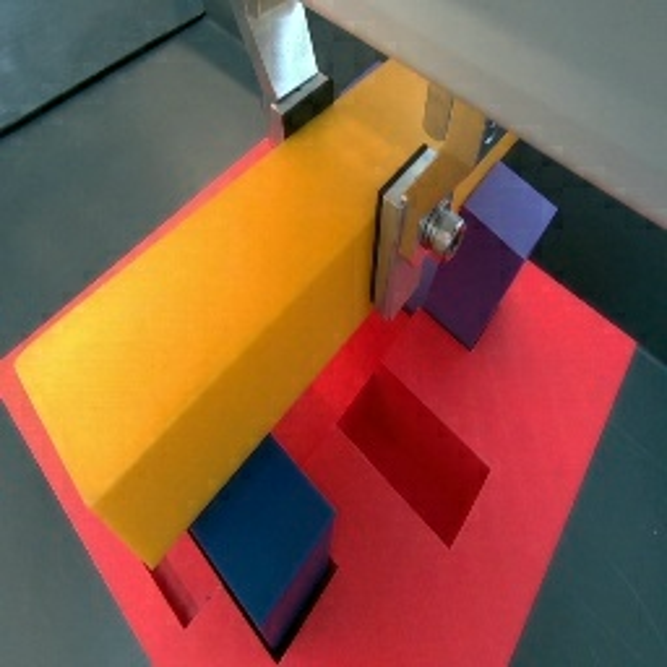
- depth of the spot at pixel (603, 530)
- 22.3 centimeters
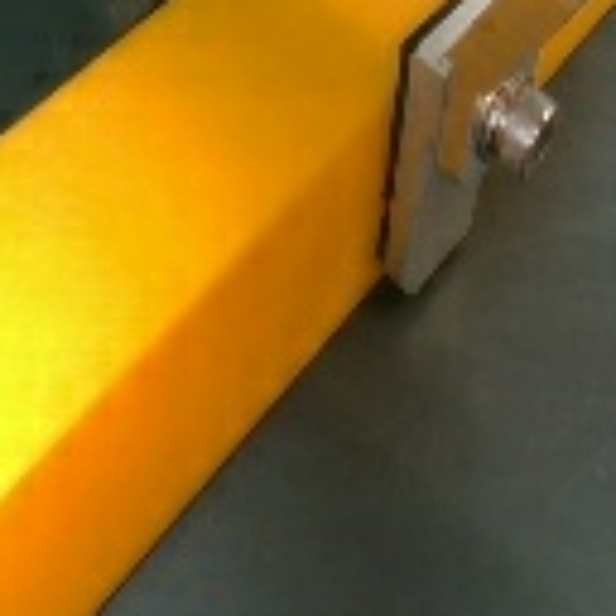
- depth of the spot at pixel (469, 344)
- 13.8 centimeters
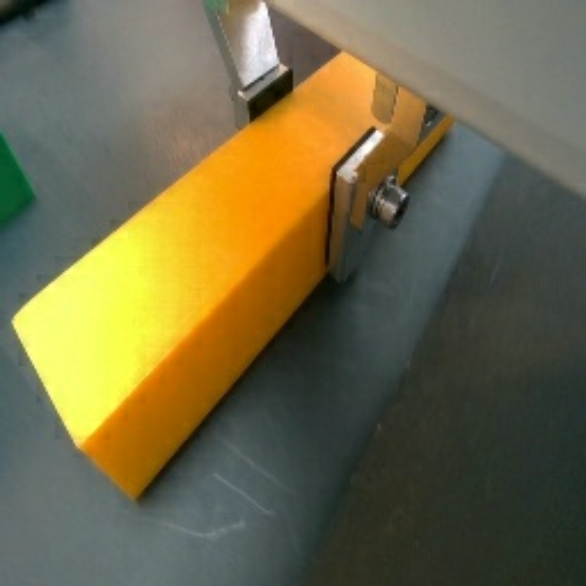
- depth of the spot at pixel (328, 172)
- 11.6 centimeters
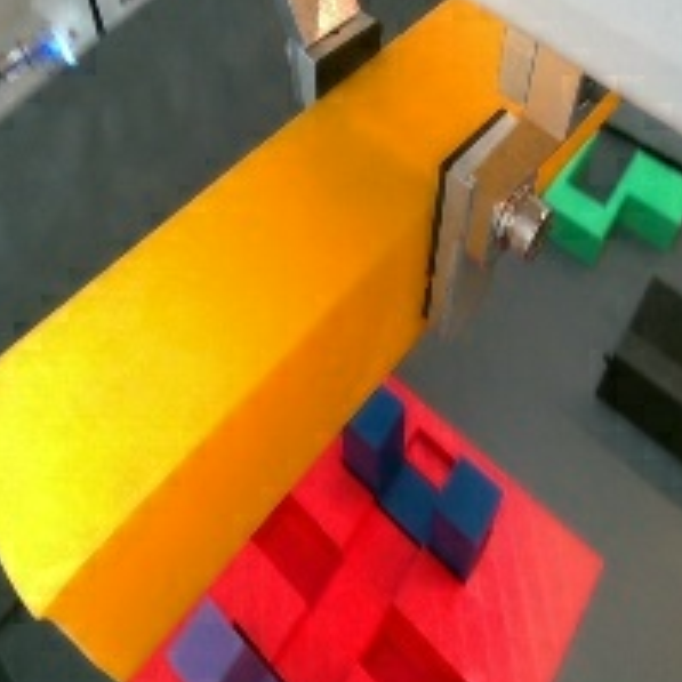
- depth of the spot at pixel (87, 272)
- 42.3 centimeters
